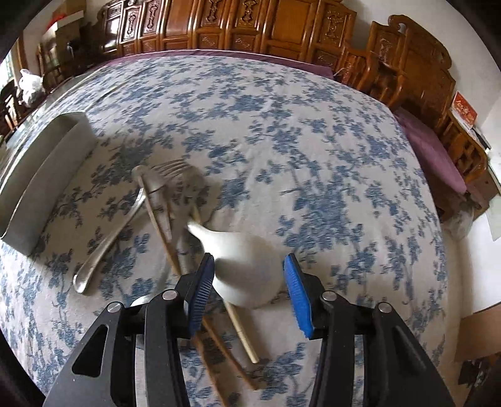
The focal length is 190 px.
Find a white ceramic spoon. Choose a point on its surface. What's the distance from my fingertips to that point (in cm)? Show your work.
Where the fingertips would meet: pixel (251, 264), depth ≈ 12.9 cm
White ceramic spoon: pixel (244, 266), depth ≈ 12.6 cm
Forward = object depth − fingertip depth = 12.6 − 12.9 = -0.3 cm
Right of the fingertips ≈ -0.4 cm
Down from the fingertips ≈ 0.1 cm
Total distance = √(forward² + right² + down²) = √((-0.3)² + (-0.4)² + 0.1²) = 0.5 cm
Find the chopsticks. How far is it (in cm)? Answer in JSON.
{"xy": [165, 242], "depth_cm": 14.4}
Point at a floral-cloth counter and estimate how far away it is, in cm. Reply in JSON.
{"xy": [313, 156], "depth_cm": 22.2}
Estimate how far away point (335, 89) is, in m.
0.371
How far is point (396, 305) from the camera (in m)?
0.136
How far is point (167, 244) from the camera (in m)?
0.144
